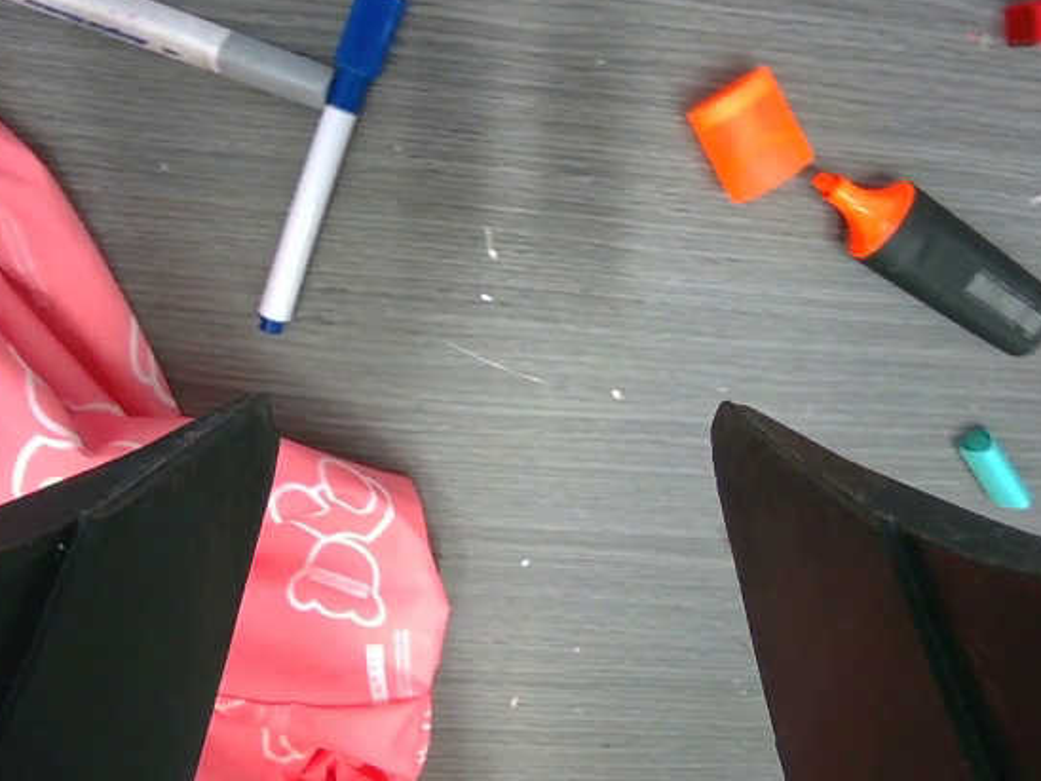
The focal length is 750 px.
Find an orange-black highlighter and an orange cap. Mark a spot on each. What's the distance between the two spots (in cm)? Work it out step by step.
Orange-black highlighter: at (907, 238), depth ≈ 22.3 cm
Orange cap: at (755, 143), depth ≈ 21.4 cm
Offset across the image ≈ 5.6 cm
Depth offset = 22.3 - 21.4 = 0.9 cm
Total distance = √(offset across the image² + depth offset²) = √(5.6² + 0.9²) = 5.7 cm
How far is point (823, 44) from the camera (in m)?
0.220
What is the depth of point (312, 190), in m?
0.217
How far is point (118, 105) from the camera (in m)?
0.215
